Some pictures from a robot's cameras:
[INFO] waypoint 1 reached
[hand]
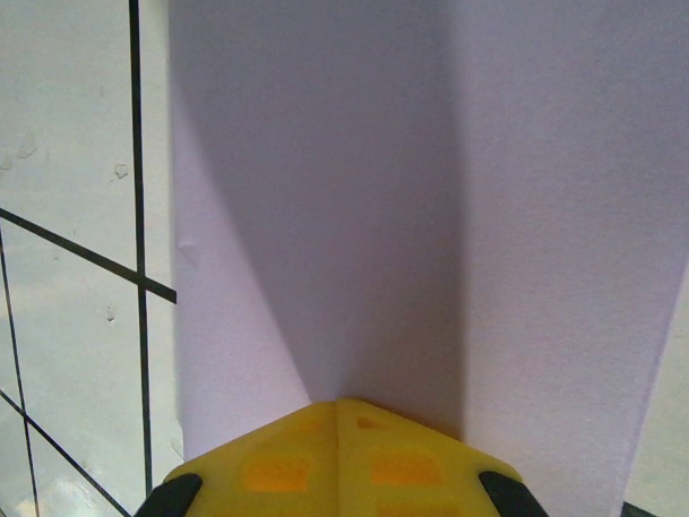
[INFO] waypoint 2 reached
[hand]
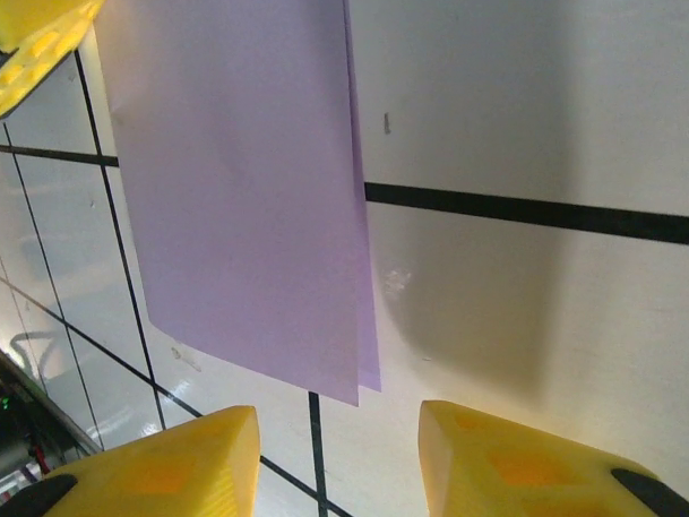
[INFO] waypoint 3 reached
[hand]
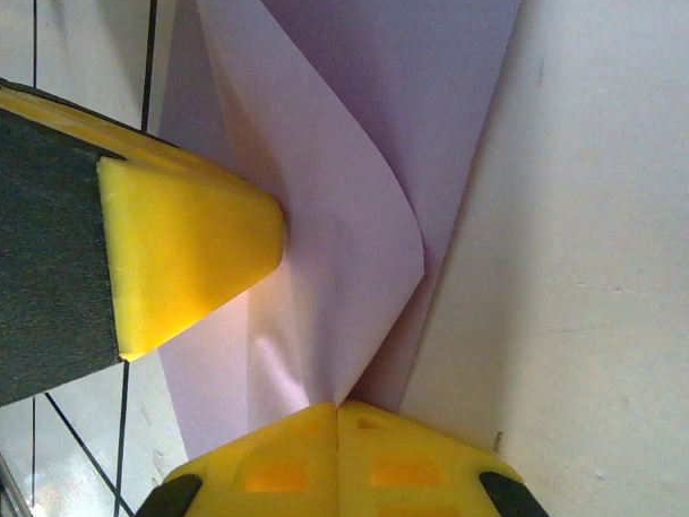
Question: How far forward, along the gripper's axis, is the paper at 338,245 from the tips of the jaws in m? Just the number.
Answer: 0.013

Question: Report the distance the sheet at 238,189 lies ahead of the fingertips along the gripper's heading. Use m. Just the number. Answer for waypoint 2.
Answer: 0.046

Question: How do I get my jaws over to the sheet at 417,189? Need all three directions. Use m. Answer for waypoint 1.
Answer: right: 0.013, up: 0.050 and forward: 0.003

